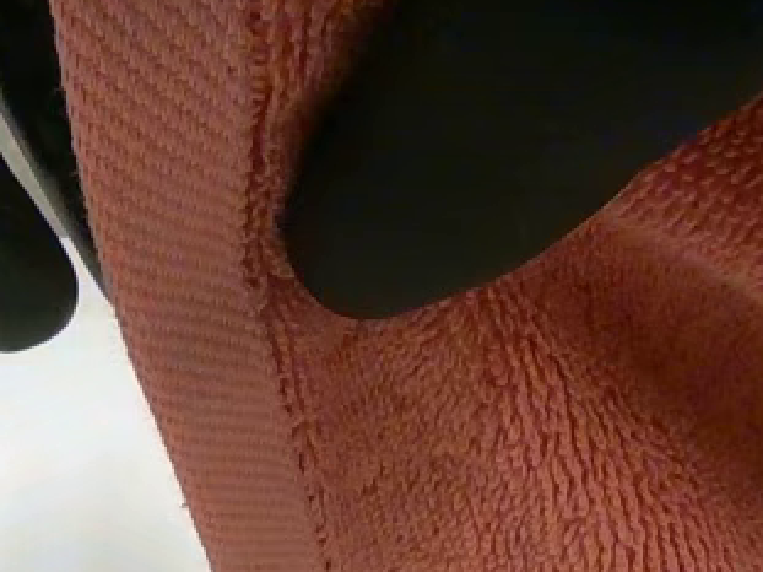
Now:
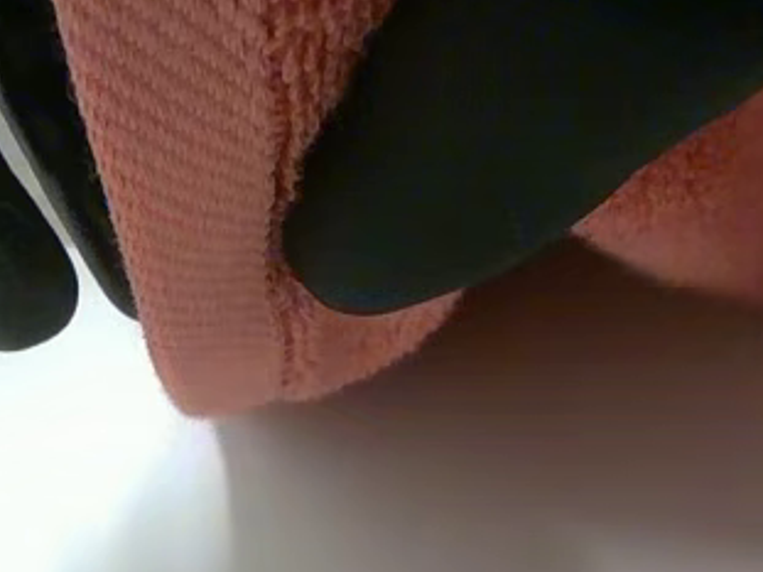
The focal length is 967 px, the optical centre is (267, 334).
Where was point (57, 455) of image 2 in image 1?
out of view
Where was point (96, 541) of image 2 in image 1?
out of view
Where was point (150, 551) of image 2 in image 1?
out of view
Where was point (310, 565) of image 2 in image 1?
out of view
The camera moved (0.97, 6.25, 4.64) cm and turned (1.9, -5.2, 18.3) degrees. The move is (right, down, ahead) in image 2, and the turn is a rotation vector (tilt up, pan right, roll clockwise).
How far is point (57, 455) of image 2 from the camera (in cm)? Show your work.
Same point in image 1: out of view, so can't triangulate
Depth by eye: about 32.2 cm
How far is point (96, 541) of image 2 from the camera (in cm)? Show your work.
Same point in image 1: out of view, so can't triangulate
Depth by eye: about 25.8 cm
